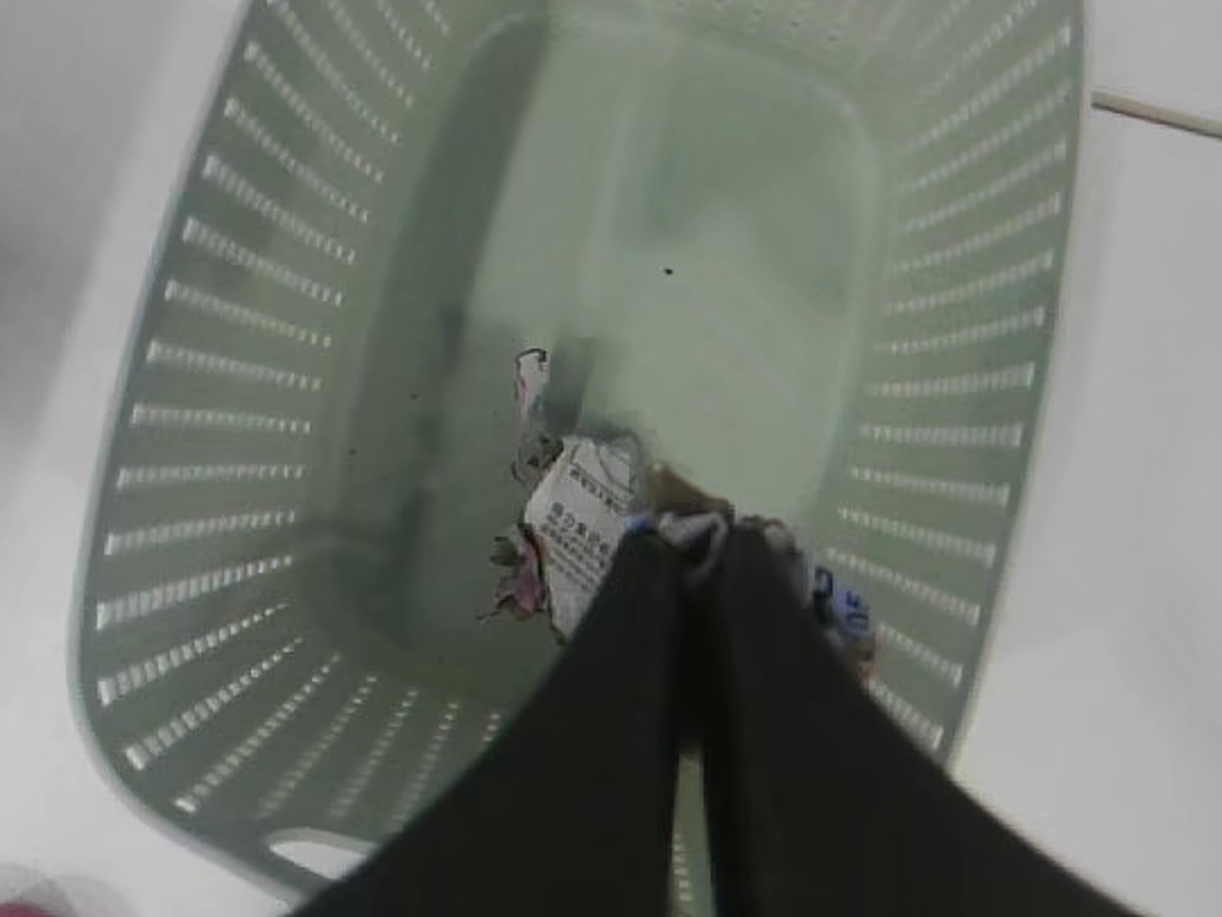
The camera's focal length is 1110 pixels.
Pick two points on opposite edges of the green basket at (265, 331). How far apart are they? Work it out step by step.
True size ~ 15.9 cm
Edges: (147, 290), (1035, 428)
Size in the image = sqrt((1035 - 147)**2 + (428 - 290)**2) = 899 px
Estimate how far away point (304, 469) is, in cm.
27.2
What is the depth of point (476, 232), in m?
0.288
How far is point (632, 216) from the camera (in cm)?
29.2
